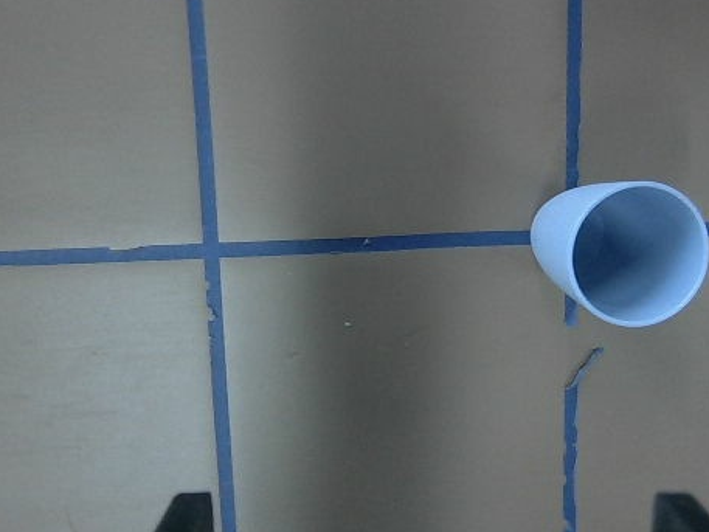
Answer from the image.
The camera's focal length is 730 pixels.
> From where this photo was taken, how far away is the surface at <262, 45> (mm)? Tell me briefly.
Maybe 452 millimeters.
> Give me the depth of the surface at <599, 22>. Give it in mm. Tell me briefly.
Maybe 460 millimeters.
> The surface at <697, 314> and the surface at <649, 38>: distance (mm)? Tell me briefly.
Close to 191 millimeters.
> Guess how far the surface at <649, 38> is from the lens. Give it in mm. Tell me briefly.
Approximately 463 millimeters.
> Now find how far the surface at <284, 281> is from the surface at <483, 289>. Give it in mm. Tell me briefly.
Roughly 133 millimeters.
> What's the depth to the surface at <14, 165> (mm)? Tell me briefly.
I'd say 458 millimeters.
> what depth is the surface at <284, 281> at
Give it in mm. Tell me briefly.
Approximately 480 millimeters.
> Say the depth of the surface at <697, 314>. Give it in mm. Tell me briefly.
The surface at <697, 314> sits about 497 millimeters away.
